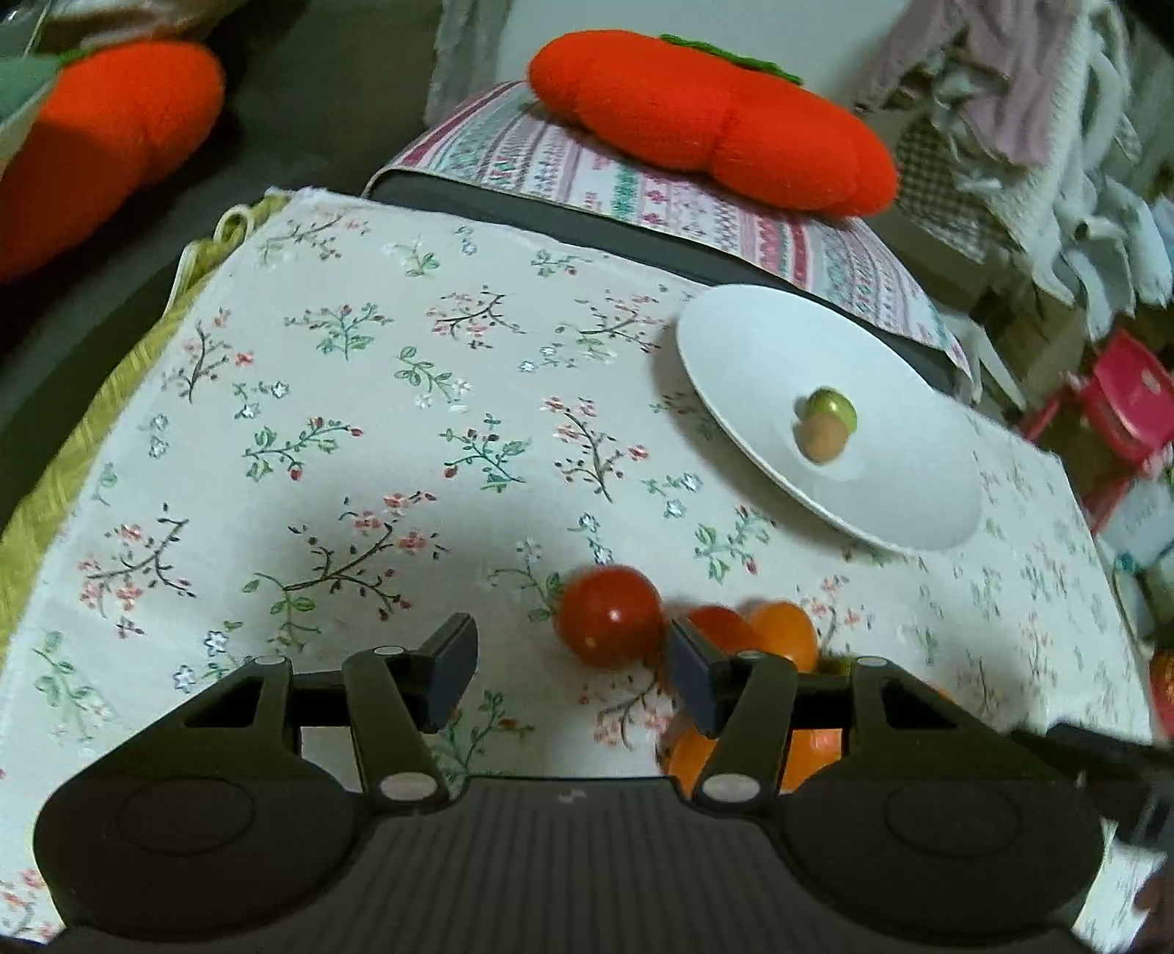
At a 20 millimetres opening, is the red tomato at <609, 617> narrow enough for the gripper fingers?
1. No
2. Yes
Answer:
1.
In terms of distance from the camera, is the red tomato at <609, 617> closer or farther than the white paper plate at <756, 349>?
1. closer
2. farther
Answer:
1.
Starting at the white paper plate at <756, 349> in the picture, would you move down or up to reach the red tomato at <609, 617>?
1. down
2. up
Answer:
1.
